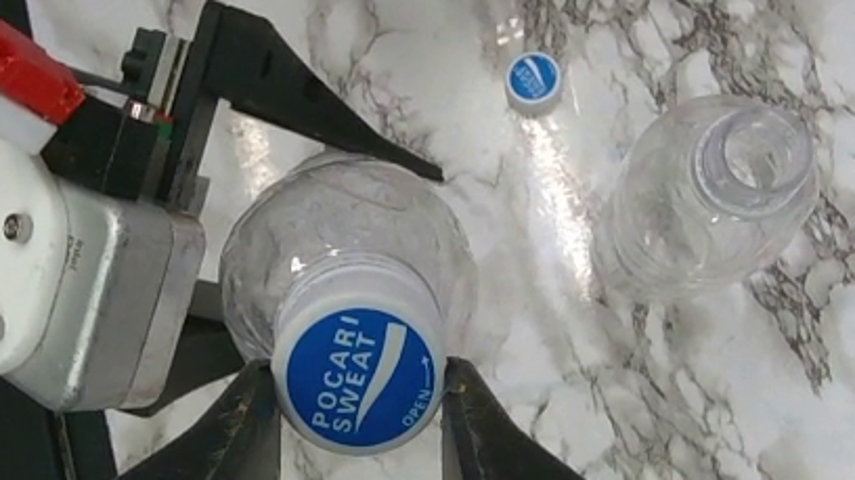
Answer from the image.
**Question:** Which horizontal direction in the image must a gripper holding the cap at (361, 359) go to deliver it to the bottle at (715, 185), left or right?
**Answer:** right

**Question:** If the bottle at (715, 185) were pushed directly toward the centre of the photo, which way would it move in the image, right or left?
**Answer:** left

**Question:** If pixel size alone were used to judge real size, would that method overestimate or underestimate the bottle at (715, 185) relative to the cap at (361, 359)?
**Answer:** underestimate

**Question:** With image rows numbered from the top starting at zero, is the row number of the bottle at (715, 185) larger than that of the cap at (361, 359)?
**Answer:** no

